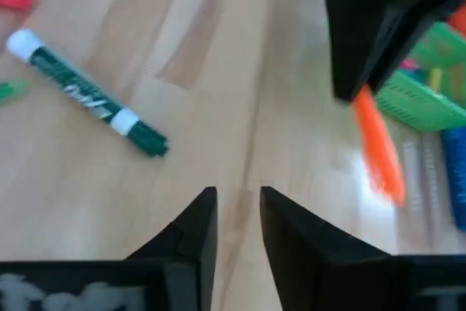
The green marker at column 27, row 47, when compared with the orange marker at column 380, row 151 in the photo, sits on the left.
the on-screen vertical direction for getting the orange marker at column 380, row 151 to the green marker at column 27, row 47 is up
